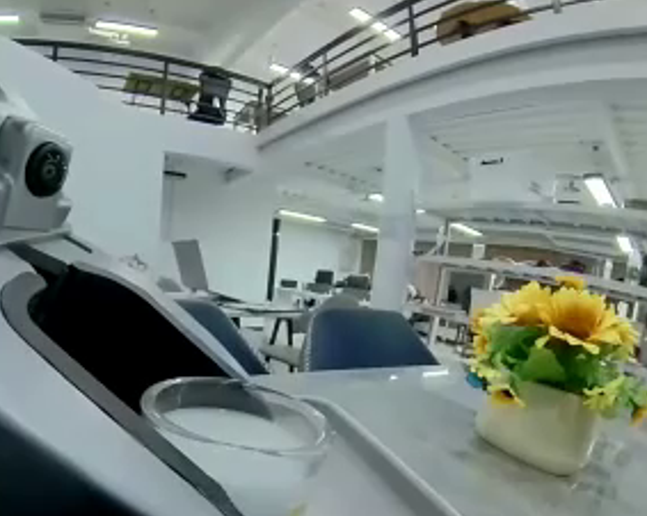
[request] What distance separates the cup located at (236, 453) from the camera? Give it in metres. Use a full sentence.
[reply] From where the picture was taken, the cup located at (236, 453) is about 0.082 m away.
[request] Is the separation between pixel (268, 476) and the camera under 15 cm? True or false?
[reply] true
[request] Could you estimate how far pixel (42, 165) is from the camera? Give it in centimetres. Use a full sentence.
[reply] The distance between the lens and pixel (42, 165) is 10.9 cm.
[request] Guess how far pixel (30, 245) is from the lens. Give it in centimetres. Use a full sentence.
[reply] Pixel (30, 245) lies at roughly 10.4 cm from the camera.
